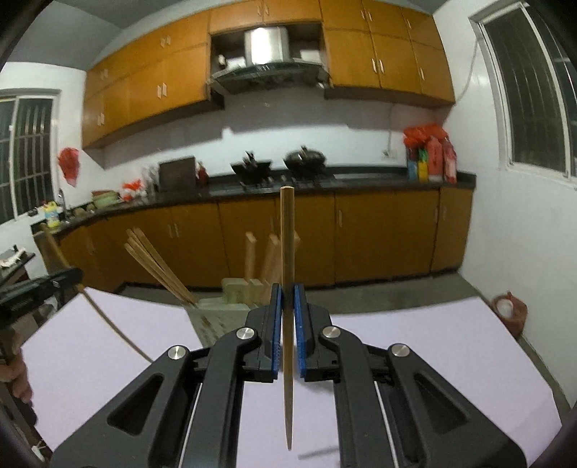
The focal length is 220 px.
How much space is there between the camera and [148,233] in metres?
1.52

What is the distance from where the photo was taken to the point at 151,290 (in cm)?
168.3

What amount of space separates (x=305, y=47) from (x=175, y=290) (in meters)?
2.21

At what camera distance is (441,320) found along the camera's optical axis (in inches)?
15.07

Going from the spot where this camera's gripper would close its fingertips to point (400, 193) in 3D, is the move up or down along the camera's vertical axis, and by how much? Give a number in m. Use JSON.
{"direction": "up", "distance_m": 0.308}

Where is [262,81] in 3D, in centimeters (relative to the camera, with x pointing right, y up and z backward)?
(-20.3, 121.1, -145.9)

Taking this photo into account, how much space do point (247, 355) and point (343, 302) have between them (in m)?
1.51

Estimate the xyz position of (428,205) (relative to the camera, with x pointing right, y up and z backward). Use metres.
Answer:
(1.007, 0.207, -1.366)

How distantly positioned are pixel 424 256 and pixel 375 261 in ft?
1.43

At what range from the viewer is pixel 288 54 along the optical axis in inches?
51.03

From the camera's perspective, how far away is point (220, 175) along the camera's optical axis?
75.61 inches

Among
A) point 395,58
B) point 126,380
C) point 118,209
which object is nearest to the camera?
point 126,380

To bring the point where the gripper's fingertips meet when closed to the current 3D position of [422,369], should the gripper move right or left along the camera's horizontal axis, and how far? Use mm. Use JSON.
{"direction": "right", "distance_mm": 44}

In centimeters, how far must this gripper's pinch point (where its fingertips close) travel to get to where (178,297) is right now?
22.4

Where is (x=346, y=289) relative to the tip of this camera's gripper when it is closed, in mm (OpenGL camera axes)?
(441, -387, -1483)

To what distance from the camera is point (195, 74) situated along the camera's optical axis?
129.9 cm

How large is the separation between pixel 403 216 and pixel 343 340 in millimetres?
1553

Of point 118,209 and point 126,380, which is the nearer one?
point 126,380

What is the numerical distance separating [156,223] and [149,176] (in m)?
0.70

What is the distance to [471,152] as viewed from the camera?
1246mm

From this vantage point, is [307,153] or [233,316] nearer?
[233,316]

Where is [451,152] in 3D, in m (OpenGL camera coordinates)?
(1.305, 0.655, -1.339)

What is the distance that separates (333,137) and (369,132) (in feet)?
1.12

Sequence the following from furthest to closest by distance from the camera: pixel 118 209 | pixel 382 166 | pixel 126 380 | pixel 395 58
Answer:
pixel 382 166 → pixel 118 209 → pixel 395 58 → pixel 126 380

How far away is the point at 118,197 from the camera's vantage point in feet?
6.25

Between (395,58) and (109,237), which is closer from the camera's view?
(395,58)

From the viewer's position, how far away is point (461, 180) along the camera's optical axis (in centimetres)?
140.4
